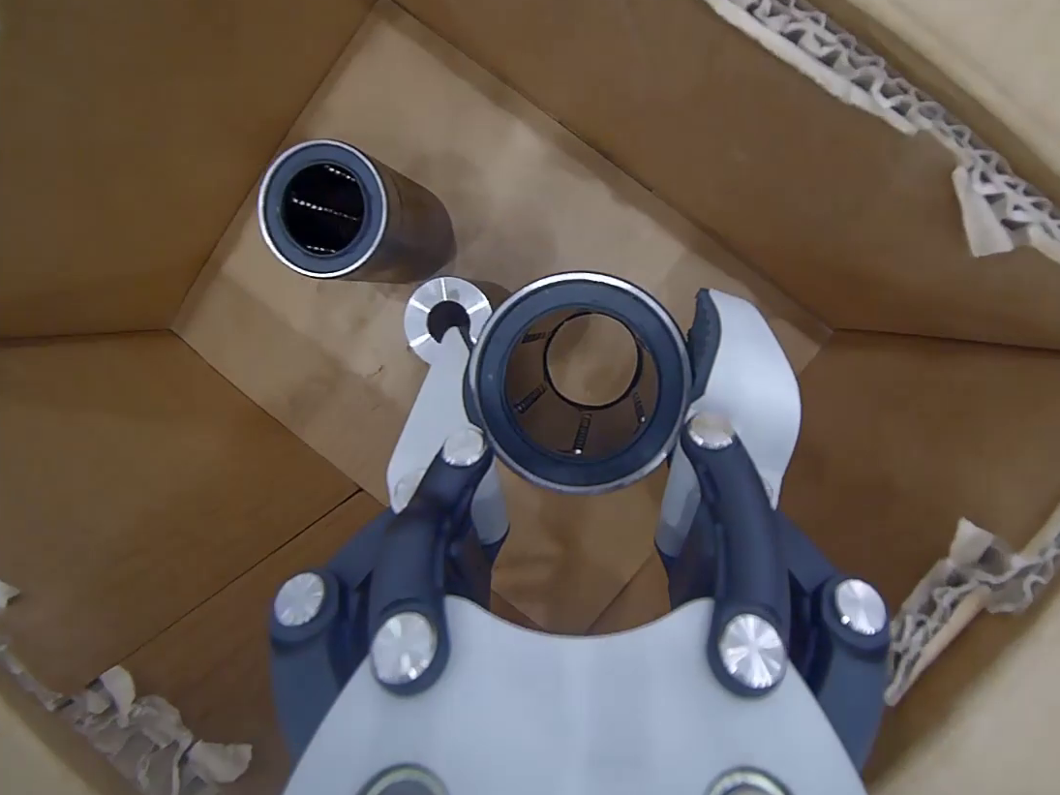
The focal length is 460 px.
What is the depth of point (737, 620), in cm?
5.9
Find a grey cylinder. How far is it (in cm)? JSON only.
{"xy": [337, 212], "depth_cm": 19.1}
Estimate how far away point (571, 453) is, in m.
0.100
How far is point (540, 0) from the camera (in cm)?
12.6
